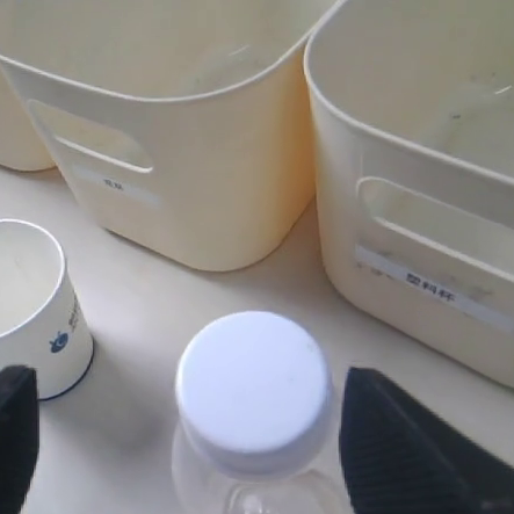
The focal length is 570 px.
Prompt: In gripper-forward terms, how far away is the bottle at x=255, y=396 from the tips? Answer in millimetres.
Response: About 15 millimetres.

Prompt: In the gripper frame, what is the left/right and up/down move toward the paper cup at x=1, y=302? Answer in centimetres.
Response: Left: 10.7 centimetres / down: 6.8 centimetres.

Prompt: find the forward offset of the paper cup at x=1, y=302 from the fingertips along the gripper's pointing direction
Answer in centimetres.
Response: About 19.6 centimetres.

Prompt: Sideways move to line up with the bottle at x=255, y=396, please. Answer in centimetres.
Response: Right: 1.5 centimetres.

